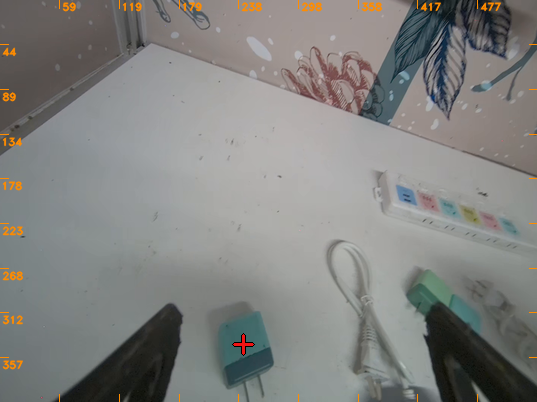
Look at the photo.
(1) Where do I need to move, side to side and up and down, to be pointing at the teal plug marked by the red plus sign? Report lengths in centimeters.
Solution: left 5.0; down 14.3
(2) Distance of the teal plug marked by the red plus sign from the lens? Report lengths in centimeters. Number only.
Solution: 22.5
